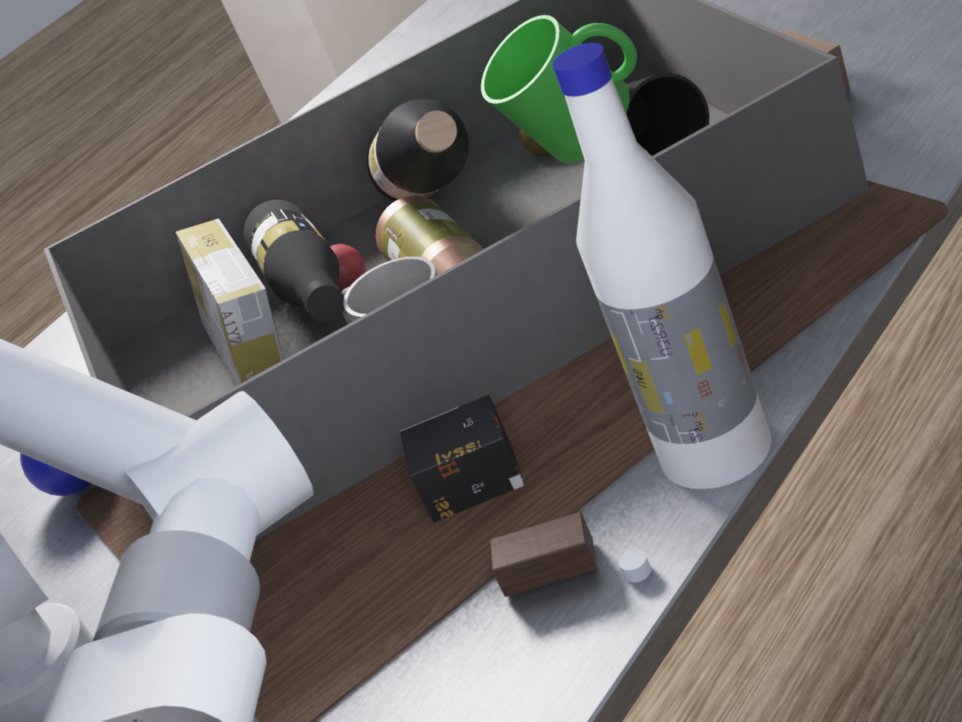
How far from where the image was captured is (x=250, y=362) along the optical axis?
1.217 metres

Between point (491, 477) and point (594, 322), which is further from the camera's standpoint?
point (594, 322)

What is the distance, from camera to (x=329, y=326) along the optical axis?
1300 millimetres

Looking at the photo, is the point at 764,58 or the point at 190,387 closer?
the point at 764,58

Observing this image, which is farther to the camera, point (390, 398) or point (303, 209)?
point (303, 209)

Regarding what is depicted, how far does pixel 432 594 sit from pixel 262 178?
1.841ft

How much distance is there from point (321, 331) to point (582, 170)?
0.284m

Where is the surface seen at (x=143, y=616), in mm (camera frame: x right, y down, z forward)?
(-164, 124, 721)

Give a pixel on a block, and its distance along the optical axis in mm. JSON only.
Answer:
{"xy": [543, 554], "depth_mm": 935}

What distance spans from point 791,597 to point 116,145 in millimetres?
3050

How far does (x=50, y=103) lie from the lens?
5.105 m

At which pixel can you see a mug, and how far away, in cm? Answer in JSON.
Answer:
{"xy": [544, 92], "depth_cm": 119.3}

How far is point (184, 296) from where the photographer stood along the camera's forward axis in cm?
142.4

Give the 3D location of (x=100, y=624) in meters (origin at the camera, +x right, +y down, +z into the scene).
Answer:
(-0.188, 0.130, 0.735)

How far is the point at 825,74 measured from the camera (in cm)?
111.4

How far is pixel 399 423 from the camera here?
1102mm

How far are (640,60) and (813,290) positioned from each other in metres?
0.465

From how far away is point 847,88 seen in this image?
131.3 cm

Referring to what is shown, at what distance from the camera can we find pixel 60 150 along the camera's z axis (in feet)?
15.426
